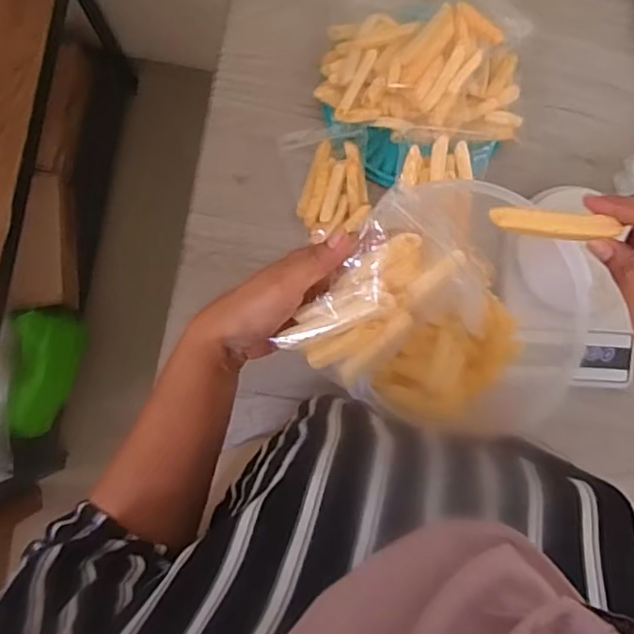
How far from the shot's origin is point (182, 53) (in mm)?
1229

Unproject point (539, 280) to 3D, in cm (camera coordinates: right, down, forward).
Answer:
(23.3, -3.8, 65.2)

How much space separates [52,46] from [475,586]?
1.009 metres

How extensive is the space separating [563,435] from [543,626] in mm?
474

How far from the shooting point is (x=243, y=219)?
0.686m

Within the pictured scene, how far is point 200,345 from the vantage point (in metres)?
0.428

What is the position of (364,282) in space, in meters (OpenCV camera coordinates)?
(0.032, -0.023, 0.419)

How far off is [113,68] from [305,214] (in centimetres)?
84.1

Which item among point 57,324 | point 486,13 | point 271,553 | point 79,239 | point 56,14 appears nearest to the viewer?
point 271,553

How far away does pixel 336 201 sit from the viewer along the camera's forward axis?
26.17 inches

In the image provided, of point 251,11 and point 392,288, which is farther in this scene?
point 251,11

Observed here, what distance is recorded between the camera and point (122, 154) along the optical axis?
1376mm

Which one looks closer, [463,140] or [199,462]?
[199,462]

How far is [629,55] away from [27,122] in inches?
33.17

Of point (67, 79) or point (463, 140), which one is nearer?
point (463, 140)

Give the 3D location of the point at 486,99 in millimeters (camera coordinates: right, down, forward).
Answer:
(182, -234, 669)

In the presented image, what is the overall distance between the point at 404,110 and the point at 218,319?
358 millimetres

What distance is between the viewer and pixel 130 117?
1359 mm

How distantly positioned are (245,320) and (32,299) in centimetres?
86.5

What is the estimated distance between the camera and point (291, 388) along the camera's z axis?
689 mm

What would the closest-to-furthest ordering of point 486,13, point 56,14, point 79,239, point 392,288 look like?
point 392,288
point 486,13
point 56,14
point 79,239

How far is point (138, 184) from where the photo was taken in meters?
1.410

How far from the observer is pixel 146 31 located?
117.4 cm
